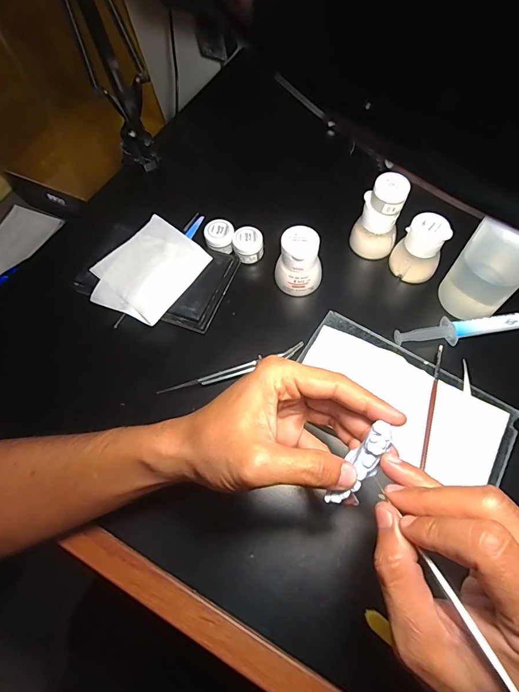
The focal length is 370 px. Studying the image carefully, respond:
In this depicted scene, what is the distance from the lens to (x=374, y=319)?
18.76 inches

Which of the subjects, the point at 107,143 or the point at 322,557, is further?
the point at 107,143

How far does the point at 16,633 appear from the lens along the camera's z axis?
1.01m

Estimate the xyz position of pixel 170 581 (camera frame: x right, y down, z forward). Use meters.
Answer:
(-0.067, 0.179, 0.300)

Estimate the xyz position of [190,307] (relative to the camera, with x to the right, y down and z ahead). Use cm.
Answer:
(-6.8, -4.0, 37.8)

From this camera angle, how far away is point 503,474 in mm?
313

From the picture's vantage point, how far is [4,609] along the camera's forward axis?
3.336 feet

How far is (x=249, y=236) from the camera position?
406mm

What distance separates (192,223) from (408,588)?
1.239 feet

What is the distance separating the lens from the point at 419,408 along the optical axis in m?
0.34

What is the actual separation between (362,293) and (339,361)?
144 mm

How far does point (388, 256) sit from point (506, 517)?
0.30 metres

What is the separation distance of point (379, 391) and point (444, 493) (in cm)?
16.6

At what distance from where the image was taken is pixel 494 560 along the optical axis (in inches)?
5.99

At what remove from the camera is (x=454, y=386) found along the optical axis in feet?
1.12

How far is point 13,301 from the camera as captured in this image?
0.46 meters

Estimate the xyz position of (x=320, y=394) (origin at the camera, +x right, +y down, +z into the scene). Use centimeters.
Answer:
(3.9, 3.0, 24.0)

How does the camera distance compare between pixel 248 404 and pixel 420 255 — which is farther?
pixel 420 255

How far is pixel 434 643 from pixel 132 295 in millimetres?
351

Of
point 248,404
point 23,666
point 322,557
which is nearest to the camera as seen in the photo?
point 248,404

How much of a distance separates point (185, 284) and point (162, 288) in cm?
2.4

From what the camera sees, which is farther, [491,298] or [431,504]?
[491,298]

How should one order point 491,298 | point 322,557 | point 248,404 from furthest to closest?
point 491,298 > point 322,557 > point 248,404
